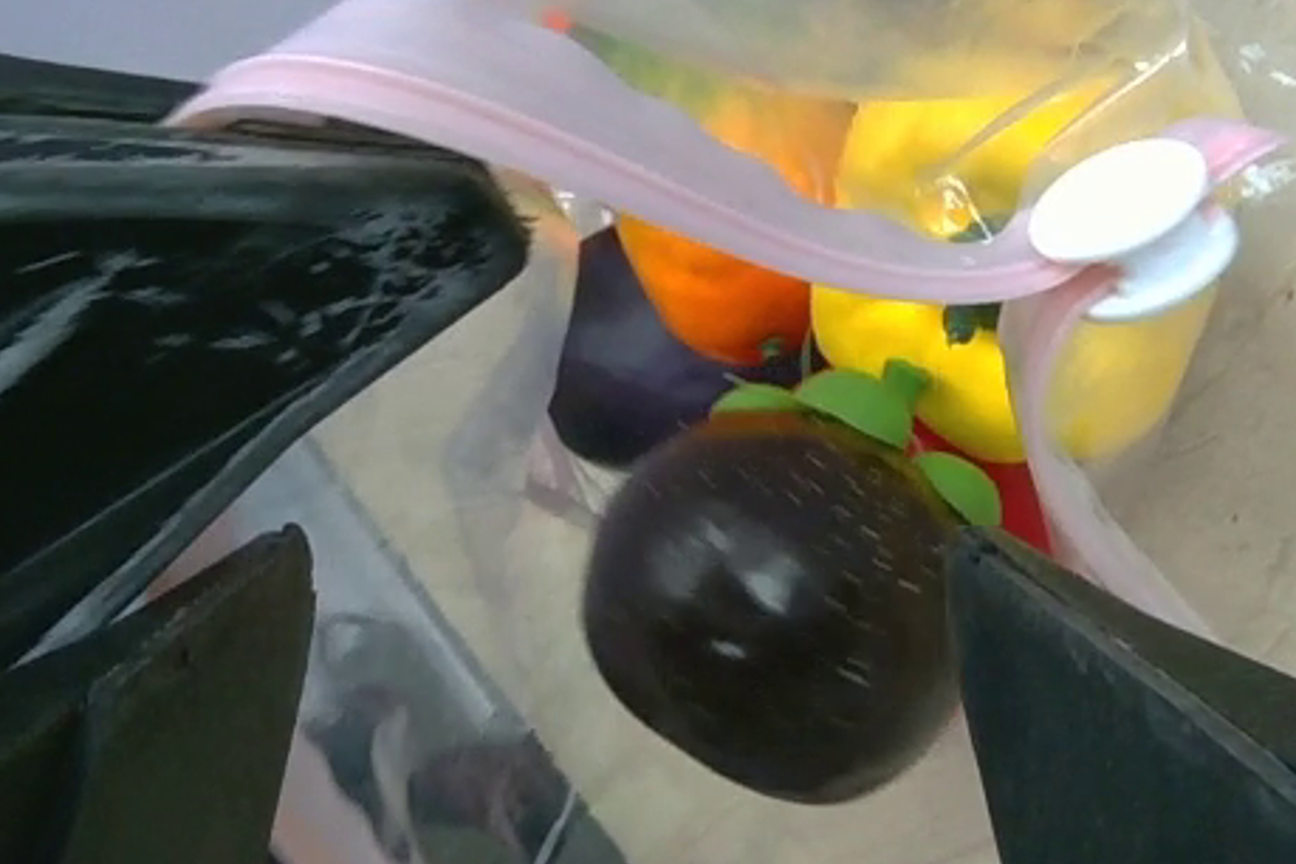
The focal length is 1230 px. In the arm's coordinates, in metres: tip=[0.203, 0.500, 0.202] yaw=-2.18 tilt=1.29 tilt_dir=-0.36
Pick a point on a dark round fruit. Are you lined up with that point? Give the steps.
Dark round fruit: at (766, 625)
Spot straight below the gripper: (628, 578)
Gap right in the image ≈ 0.005 m
Gap up in the image ≈ -0.004 m
Image right, in the arm's axes = (cos(yaw), sin(yaw)) = (cos(-2.18), sin(-2.18)) = (-0.572, -0.820)
Image up, in the arm's axes = (-sin(yaw), cos(yaw)) = (0.820, -0.572)
Move = gap right * image right + gap up * image up = 0.005 * (-0.572, -0.820) + (-0.004) * (0.820, -0.572) = (-0.006, -0.002) m
Goal = tip + move = (0.203, 0.500) + (-0.006, -0.002) = (0.197, 0.498) m
Distance to move = sqrt((-0.006)^2 + (-0.002)^2) = 0.006 m
Lined up (within 0.02 m)? 0.006 < 0.02, so yes
